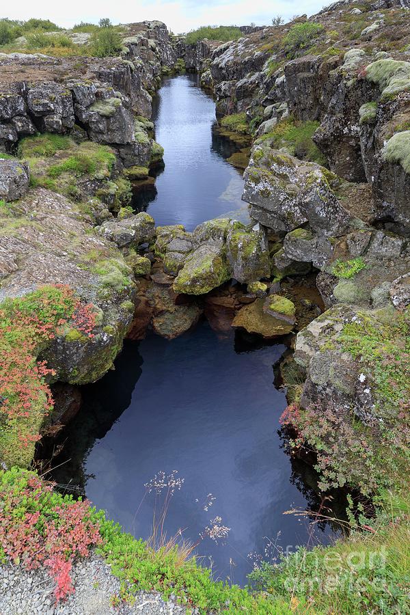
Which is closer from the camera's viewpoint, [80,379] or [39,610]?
[39,610]

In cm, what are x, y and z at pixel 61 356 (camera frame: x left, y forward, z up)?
(667, 1609, -227)

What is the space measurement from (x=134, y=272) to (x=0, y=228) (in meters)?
8.95

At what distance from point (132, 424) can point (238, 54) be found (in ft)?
274

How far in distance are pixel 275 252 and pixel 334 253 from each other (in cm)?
516

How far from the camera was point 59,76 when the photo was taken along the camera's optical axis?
136ft

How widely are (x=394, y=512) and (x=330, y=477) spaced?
310 centimetres

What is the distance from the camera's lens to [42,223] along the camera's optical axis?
2481cm

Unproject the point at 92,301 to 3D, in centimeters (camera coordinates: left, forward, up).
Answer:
(600, 1852, 31)

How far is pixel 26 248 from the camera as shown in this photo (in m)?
21.1

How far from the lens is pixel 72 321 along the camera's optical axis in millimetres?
16641

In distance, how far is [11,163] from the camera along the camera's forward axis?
89.1ft

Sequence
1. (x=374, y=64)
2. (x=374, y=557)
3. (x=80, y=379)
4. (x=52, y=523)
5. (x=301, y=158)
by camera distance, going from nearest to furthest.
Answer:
(x=374, y=557), (x=52, y=523), (x=80, y=379), (x=374, y=64), (x=301, y=158)

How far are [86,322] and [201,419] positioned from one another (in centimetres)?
758

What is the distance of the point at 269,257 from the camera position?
25000 mm

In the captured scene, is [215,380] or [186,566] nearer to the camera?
[186,566]

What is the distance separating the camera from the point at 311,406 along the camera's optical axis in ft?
48.6

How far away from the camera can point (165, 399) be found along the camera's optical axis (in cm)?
1902

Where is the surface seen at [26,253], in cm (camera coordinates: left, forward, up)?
(1058, 2053, 322)

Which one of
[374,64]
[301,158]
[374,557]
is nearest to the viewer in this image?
[374,557]

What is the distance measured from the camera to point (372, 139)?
823 inches

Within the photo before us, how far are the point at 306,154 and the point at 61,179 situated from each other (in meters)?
23.1

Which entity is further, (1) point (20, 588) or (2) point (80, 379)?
(2) point (80, 379)
